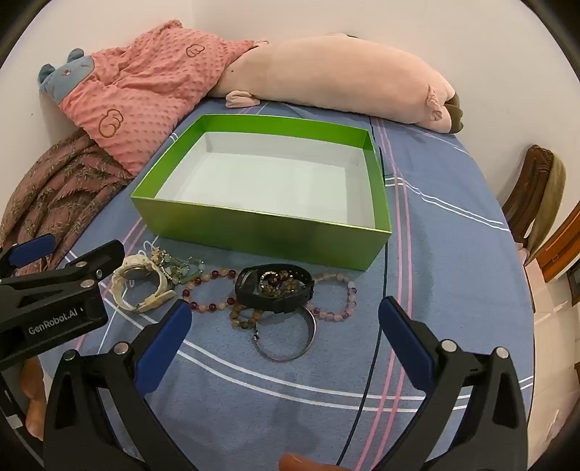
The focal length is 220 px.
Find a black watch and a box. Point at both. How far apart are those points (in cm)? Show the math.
Black watch: pixel (250, 277), depth: about 21.0 cm
Box: pixel (290, 188), depth: about 31.9 cm
Offset across the image: about 11.6 cm
Depth offset = 31.9 - 21.0 = 10.9 cm
Distance = sqrt(offset across the image^2 + depth offset^2) = sqrt(11.6^2 + 10.9^2) = 15.9 cm
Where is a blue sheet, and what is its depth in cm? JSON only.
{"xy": [234, 409], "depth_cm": 15.4}
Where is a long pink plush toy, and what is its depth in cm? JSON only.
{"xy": [343, 72], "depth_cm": 40.5}
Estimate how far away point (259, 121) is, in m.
0.333
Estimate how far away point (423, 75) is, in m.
0.370
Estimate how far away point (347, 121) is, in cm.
46.9
